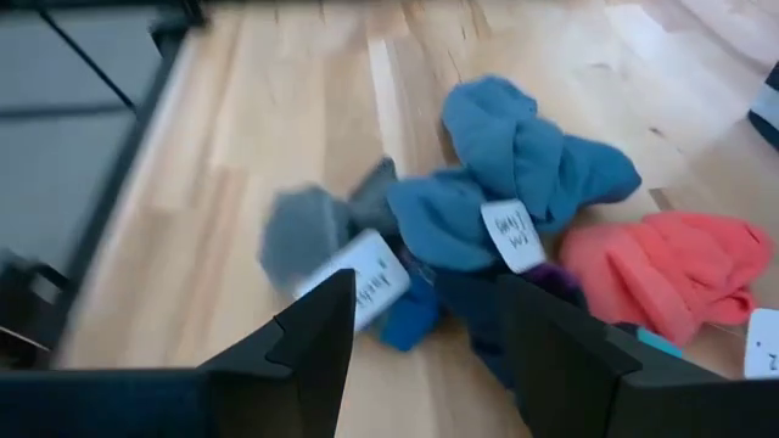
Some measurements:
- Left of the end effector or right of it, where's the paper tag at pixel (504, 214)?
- For the paper tag at pixel (504, 214), it's right.
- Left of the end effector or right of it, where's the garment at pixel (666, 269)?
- For the garment at pixel (666, 269), it's right.
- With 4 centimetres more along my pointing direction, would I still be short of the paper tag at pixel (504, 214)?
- yes
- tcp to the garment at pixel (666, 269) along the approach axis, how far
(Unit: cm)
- 7.8 centimetres forward.
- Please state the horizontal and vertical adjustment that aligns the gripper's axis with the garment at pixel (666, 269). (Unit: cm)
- The gripper should go 12.5 centimetres right and 3.4 centimetres down.
